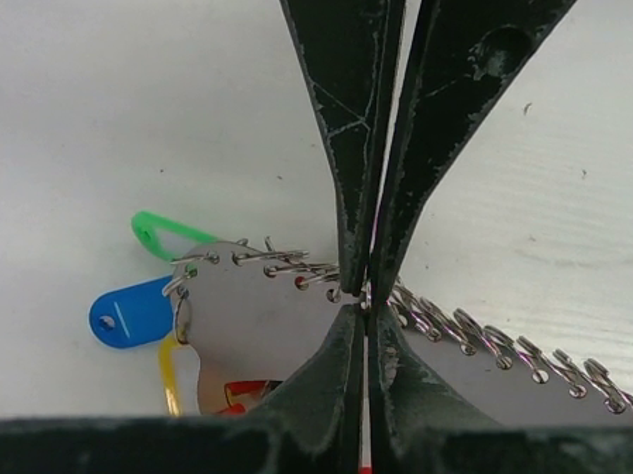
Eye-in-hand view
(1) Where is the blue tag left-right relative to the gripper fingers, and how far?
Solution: 0.086 m to the left.
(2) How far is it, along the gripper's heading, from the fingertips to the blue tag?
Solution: 0.027 m.
